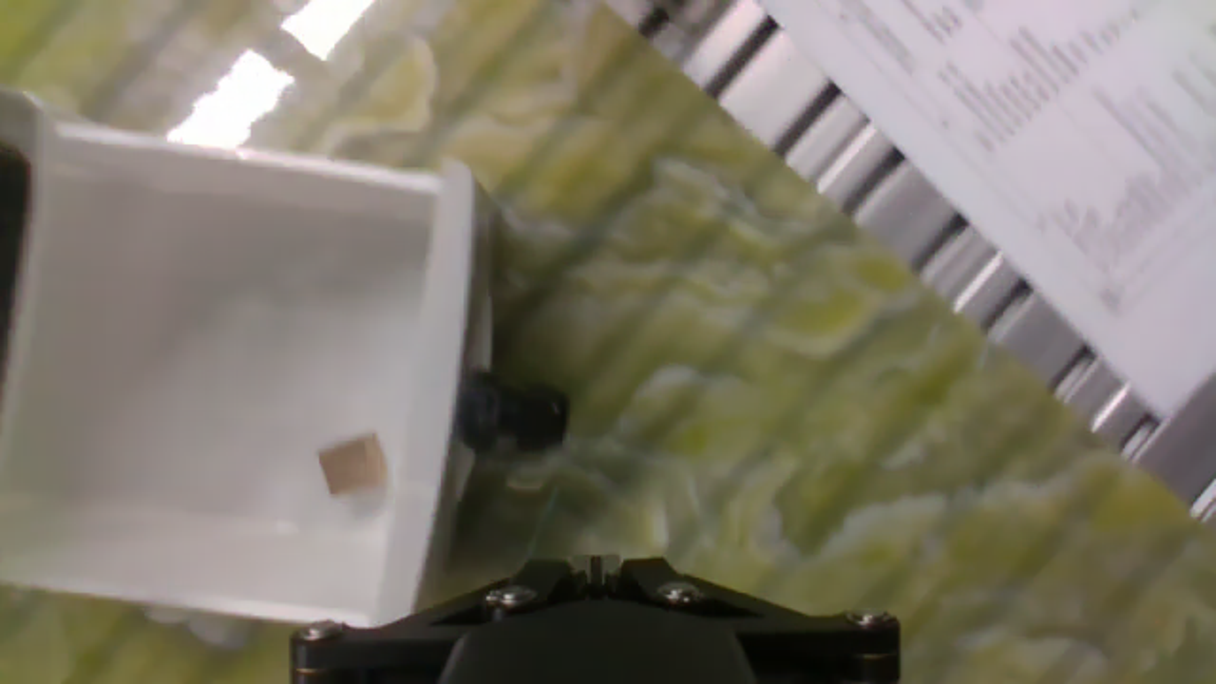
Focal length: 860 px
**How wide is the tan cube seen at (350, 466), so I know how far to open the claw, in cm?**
Probably around 2.6 cm.

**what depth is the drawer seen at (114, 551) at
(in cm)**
It's about 32.9 cm away.

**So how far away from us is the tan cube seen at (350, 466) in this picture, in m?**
It's about 0.371 m away.

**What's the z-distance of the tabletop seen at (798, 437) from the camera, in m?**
Somewhere near 0.373 m.

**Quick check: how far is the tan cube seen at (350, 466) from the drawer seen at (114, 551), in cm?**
Approximately 9.1 cm.

